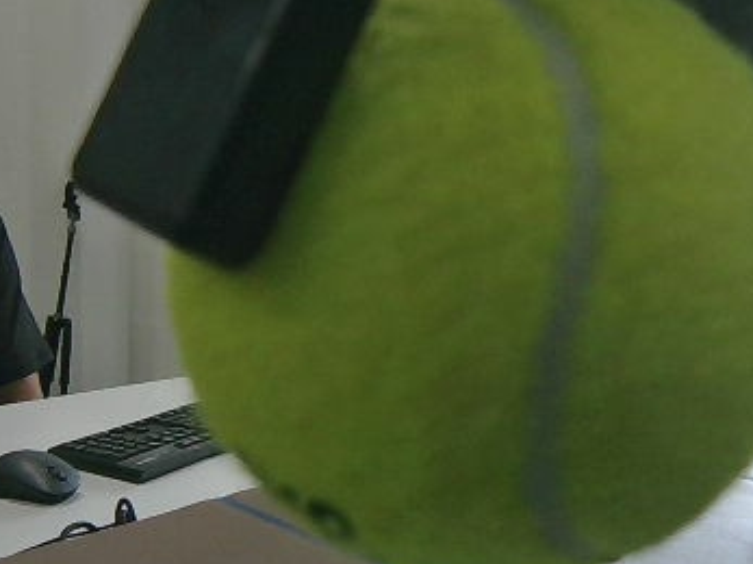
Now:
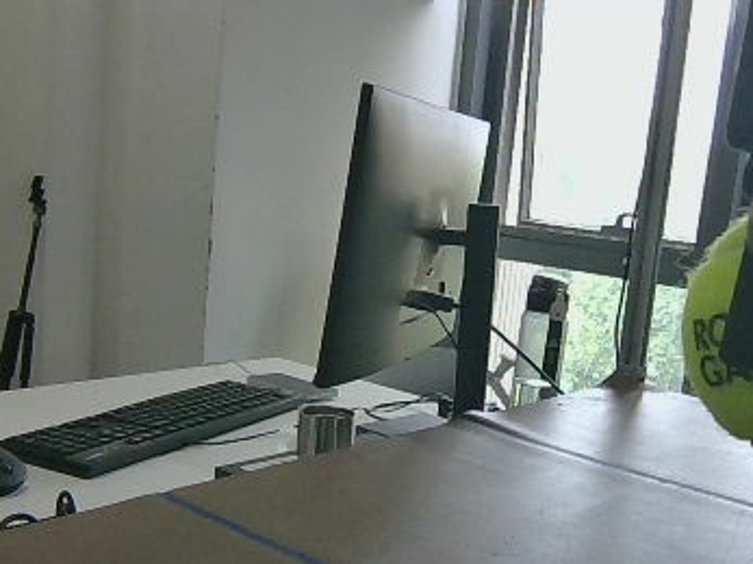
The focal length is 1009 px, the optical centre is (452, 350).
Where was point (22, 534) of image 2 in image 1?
[84, 543]
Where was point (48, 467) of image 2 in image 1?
[101, 473]
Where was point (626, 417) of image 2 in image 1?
hidden
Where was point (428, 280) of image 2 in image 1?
hidden
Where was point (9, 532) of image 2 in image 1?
[71, 541]
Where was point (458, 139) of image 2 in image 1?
hidden
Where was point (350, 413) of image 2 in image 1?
hidden
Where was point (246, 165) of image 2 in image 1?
hidden
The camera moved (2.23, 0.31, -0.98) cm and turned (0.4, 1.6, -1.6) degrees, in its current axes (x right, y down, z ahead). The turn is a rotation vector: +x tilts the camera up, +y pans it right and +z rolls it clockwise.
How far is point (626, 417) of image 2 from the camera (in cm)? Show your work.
In image 1: hidden, so can't triangulate
Depth by eye ≈ 121.6 cm
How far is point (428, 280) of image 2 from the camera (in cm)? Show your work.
In image 1: hidden, so can't triangulate
Depth by eye ≈ 130.6 cm
